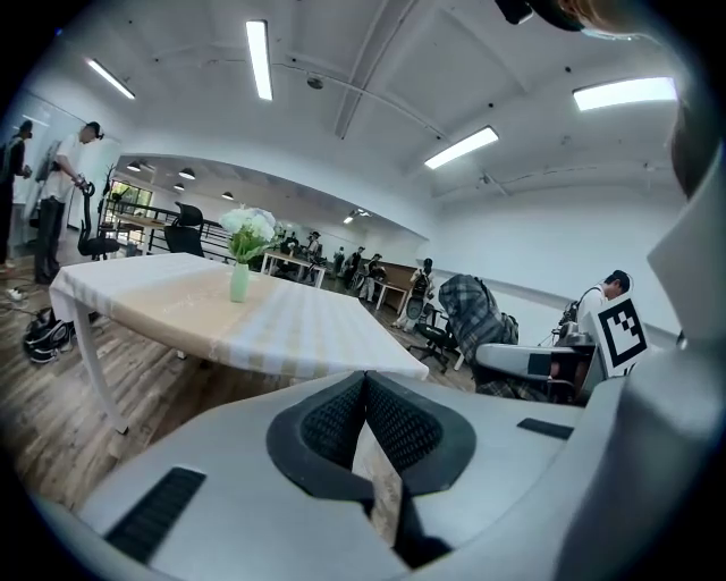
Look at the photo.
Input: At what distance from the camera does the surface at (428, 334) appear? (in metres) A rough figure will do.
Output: 3.5 meters
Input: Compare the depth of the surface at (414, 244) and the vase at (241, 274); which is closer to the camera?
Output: the vase at (241, 274)
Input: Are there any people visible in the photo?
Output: Yes, several people are visible in the room.
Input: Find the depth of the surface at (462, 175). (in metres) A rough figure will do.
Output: 4.0 meters
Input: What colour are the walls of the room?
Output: The walls are white.
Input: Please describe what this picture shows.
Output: The picture shows a wide-angle view from a gripper in a large indoor room, with a cloth-covered table holding flowers in the foreground and several people, chairs and desks beyond it.
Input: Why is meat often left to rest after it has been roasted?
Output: Resting allows the juices to redistribute, so that the meat remains moist when it is carved.
